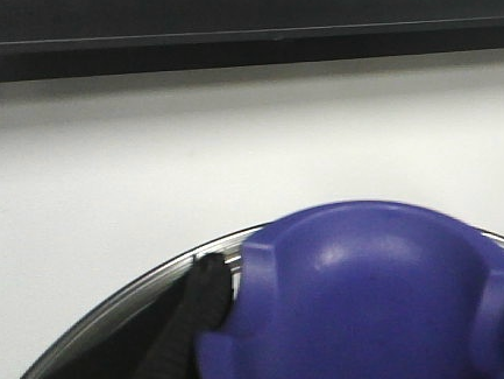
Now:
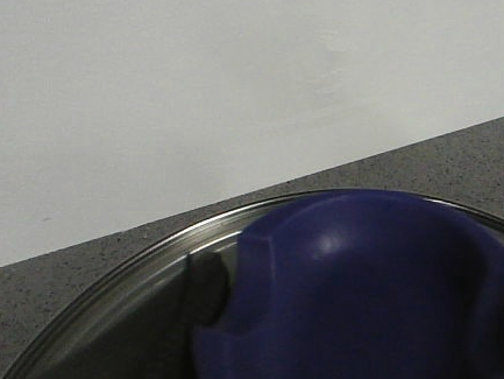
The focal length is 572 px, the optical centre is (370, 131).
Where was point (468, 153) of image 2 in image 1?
out of view
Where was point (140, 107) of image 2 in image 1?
hidden
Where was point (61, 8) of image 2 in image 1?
hidden
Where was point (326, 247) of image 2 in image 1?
moved
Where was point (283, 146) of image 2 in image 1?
hidden
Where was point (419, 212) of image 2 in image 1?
moved
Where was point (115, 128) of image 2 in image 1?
hidden
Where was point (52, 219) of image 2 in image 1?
hidden
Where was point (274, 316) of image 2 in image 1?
on the gripper
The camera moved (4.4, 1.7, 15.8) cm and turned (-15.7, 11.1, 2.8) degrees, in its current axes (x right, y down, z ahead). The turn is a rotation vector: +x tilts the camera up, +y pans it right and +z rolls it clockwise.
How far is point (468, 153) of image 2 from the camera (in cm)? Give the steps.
Same point in image 1: out of view, so can't triangulate
Estimated depth: about 44.9 cm
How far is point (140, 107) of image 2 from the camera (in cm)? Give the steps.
Same point in image 1: hidden, so can't triangulate
Estimated depth: about 34.6 cm
